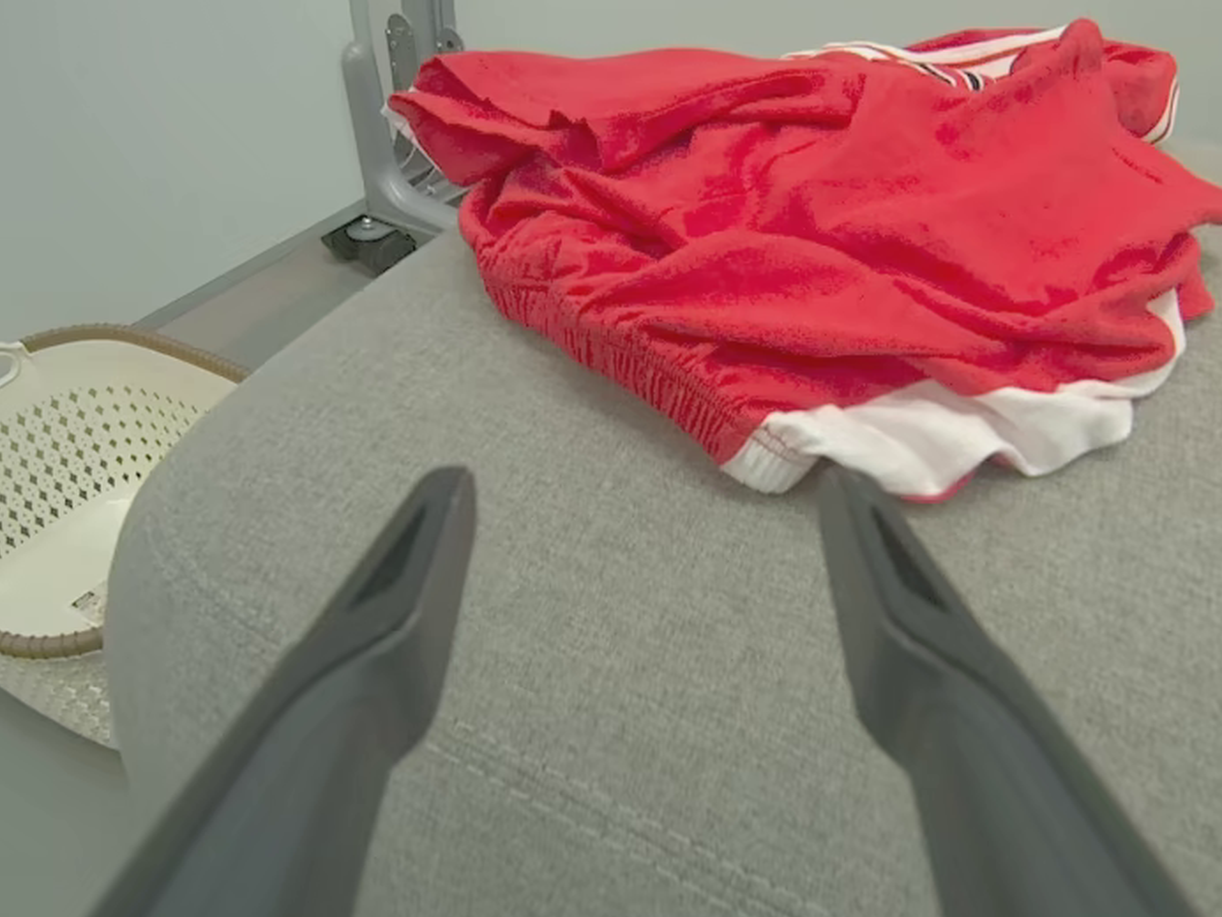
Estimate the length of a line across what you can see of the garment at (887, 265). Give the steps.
Physical size ≈ 23.5 cm
Endpoints: (486, 286), (1195, 250)
Size in the image = √((1195 - 486)² + (286 - 250)²) = 710 px
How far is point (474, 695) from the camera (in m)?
0.209
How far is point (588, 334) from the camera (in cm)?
24.9
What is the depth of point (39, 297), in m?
0.686
